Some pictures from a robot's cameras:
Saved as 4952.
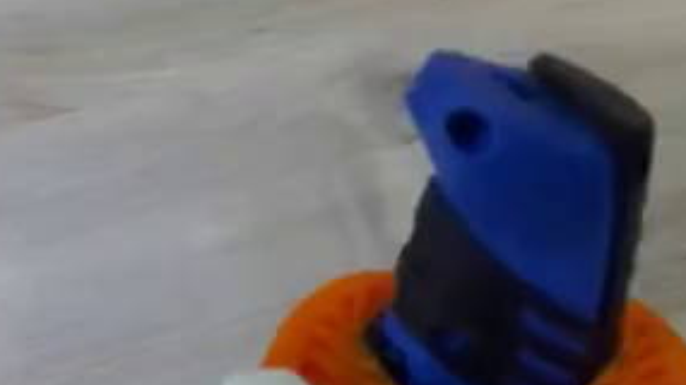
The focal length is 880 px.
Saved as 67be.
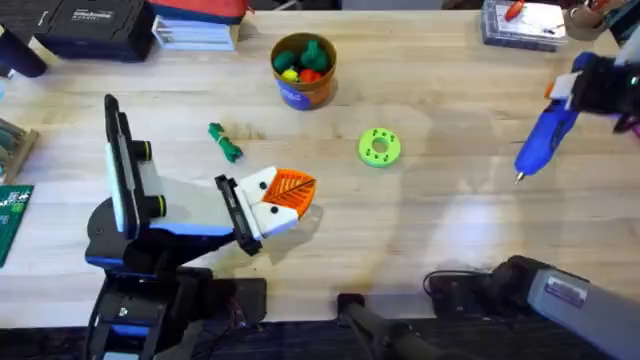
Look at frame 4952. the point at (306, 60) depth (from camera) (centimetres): 35.1
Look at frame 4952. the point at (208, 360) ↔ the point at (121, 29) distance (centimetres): 13.0
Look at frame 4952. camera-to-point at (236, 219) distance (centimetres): 34.9
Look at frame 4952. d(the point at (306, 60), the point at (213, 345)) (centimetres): 11.5
